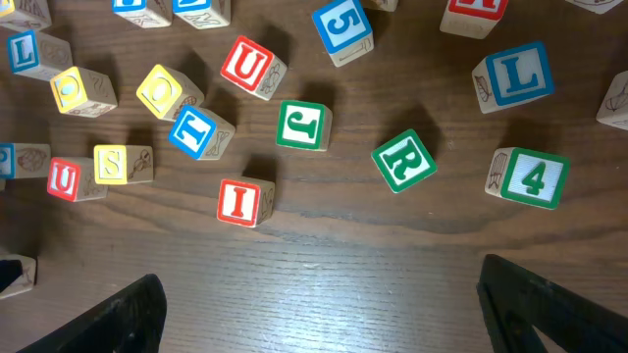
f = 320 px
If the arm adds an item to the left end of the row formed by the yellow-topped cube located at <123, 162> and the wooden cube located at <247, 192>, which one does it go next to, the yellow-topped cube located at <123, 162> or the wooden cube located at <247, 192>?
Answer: the yellow-topped cube
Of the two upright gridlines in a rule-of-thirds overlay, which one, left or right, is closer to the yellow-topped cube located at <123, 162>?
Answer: left
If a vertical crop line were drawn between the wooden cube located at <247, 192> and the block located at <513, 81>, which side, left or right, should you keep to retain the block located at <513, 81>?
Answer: right
